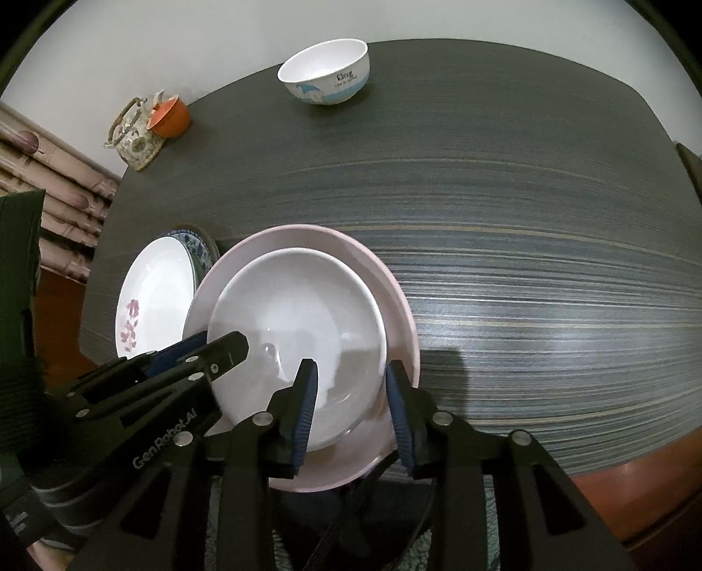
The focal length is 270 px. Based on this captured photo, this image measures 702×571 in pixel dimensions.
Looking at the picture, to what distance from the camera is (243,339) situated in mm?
153

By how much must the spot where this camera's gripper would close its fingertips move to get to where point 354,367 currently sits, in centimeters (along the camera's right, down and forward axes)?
(0.2, 0.3, 2.7)

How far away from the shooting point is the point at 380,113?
0.799ft

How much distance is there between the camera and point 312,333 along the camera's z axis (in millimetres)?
168

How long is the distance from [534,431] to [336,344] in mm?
159

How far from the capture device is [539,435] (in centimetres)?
14.4

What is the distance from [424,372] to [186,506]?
0.165 meters

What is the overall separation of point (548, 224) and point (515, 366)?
118mm

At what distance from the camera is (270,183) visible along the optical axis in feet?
0.850

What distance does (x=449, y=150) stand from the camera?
211mm

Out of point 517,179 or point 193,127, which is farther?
point 193,127

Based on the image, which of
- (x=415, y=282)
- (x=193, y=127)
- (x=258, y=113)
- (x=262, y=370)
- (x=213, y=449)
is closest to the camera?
(x=213, y=449)

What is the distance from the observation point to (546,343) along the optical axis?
0.510ft

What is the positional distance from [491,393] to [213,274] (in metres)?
0.201

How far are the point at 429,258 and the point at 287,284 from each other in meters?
0.105

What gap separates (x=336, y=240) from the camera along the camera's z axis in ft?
0.450

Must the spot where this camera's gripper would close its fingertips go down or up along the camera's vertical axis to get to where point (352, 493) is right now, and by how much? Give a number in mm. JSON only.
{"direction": "down", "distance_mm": 115}

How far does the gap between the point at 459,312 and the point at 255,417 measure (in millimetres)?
149

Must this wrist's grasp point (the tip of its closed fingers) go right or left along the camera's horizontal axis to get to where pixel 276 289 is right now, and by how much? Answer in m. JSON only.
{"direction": "left", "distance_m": 0.046}

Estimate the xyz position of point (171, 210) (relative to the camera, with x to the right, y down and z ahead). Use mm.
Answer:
(-251, -127, 308)

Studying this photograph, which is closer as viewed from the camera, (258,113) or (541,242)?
(541,242)

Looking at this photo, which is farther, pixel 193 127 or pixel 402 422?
pixel 193 127

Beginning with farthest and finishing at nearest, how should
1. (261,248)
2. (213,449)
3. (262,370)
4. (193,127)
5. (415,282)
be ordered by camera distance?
(193,127), (415,282), (262,370), (261,248), (213,449)

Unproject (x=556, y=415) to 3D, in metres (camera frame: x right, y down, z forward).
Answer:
(0.152, 0.084, 0.141)

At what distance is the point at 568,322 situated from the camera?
0.152 m

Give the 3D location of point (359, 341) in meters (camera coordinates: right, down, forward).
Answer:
(0.006, 0.023, 0.154)

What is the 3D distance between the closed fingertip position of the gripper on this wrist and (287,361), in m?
0.061
